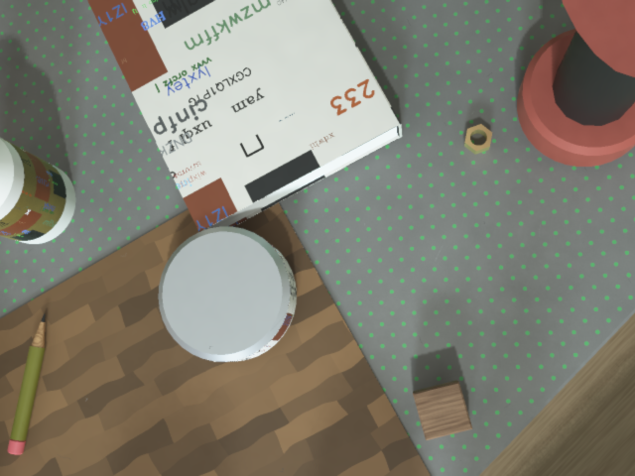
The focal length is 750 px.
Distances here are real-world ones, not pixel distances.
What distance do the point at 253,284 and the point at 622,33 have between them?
250 millimetres

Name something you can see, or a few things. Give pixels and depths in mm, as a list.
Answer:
- block [442,410]: 444 mm
- can [227,295]: 463 mm
- nut [478,130]: 490 mm

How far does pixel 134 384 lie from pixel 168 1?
0.854 ft

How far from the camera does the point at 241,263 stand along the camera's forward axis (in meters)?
0.465

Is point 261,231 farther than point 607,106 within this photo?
Yes

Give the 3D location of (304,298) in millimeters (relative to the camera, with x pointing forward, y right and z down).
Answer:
(492, -9, 40)

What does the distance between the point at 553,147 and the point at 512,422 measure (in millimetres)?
171

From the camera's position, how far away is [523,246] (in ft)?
1.578

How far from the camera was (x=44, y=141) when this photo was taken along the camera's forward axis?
0.537 metres

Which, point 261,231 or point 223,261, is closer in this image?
point 223,261

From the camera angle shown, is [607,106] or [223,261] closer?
[607,106]

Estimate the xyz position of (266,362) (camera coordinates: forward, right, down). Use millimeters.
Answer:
(489, -34, 81)

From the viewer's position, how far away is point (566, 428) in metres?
1.092

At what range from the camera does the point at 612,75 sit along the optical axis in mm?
377

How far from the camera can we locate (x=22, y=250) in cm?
52.6

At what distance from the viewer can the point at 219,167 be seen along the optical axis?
0.484m

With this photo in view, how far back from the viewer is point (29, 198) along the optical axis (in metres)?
0.465

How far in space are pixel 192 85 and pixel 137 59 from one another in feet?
0.147
